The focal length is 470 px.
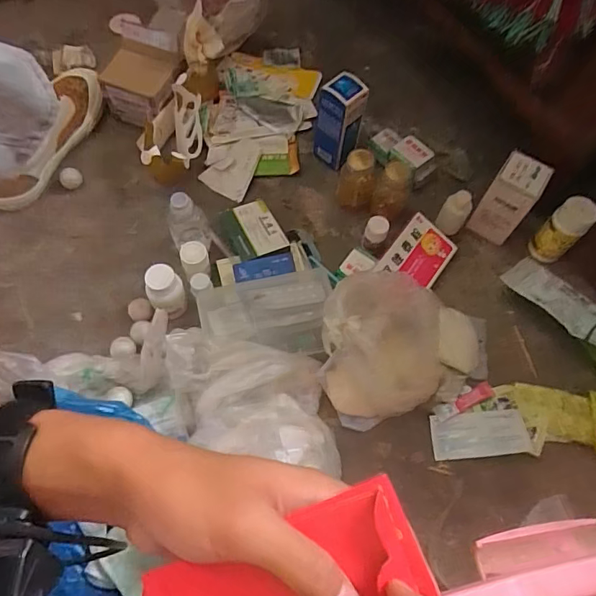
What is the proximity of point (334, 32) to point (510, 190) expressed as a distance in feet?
1.543

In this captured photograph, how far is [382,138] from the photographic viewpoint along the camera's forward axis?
74.2 centimetres

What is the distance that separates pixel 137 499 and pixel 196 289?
40.7 centimetres

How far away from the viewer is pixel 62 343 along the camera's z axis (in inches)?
24.03

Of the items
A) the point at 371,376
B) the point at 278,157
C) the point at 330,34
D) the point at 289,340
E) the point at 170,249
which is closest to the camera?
the point at 371,376

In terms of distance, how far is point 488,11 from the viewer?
1.975 ft

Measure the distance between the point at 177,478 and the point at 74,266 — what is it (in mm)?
529

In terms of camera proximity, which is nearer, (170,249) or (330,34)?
(170,249)

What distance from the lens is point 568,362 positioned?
1.997ft

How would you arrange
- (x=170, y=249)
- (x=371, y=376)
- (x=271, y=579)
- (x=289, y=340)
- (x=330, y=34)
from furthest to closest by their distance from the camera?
(x=330, y=34), (x=170, y=249), (x=289, y=340), (x=371, y=376), (x=271, y=579)

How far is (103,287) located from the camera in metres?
0.641

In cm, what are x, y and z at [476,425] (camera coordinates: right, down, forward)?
(22.1, 15.8, 57.8)

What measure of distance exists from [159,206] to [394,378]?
0.432m

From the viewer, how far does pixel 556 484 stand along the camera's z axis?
1.842 feet

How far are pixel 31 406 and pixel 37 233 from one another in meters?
0.523

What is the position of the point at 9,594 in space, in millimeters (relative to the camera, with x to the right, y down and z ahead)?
(-127, 131, 206)

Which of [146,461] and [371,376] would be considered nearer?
[146,461]

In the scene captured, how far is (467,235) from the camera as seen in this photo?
27.73 inches

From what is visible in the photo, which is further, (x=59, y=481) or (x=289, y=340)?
(x=289, y=340)

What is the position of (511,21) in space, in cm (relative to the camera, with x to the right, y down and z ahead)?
(26.3, -34.1, 57.3)

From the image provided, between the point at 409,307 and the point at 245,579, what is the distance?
382 millimetres

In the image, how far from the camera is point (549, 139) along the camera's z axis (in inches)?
24.78

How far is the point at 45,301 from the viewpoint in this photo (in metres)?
0.633
